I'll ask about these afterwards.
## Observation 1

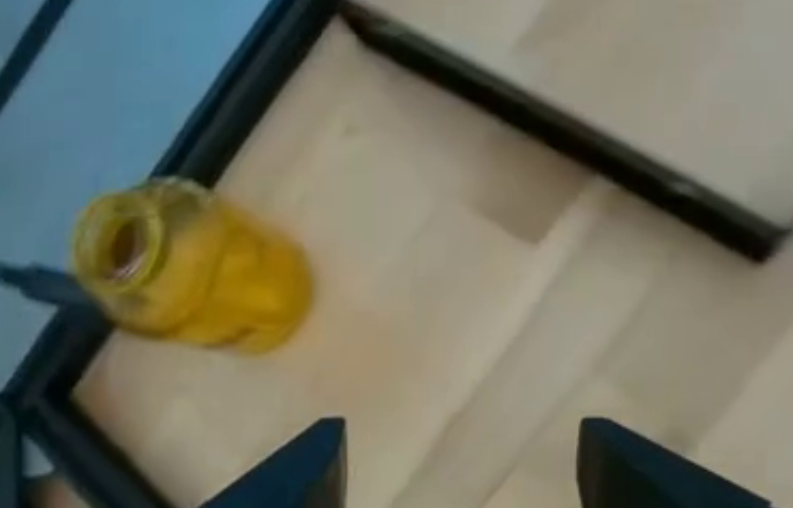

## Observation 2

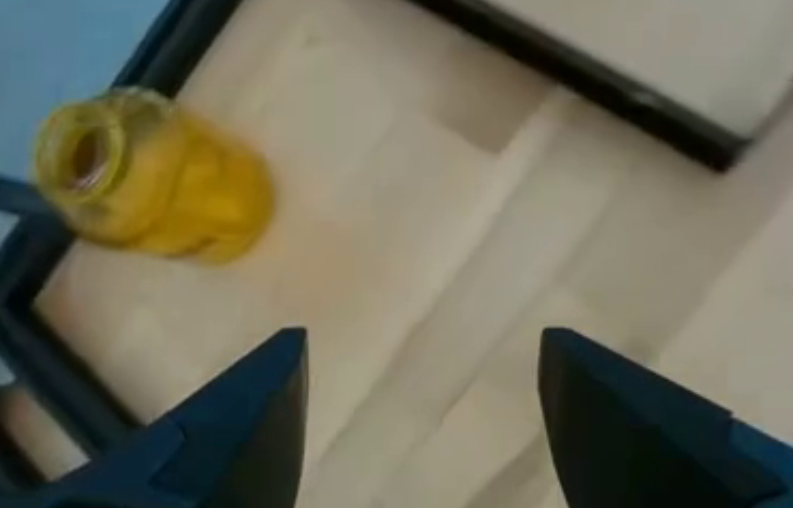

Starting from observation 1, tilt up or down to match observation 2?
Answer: down
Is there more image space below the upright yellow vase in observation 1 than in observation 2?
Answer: no
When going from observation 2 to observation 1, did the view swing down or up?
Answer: up
